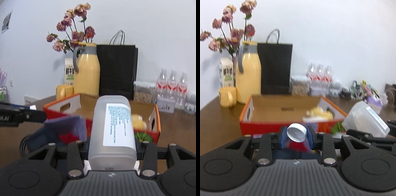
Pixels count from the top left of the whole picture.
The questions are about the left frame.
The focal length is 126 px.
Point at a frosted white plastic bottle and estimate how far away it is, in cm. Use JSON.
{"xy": [112, 133], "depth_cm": 9.6}
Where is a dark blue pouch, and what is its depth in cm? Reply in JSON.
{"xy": [39, 140], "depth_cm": 22.4}
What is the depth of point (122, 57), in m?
0.657
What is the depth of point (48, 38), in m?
0.682
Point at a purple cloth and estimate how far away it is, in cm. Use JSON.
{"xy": [71, 126], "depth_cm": 26.9}
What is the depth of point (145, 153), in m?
0.079
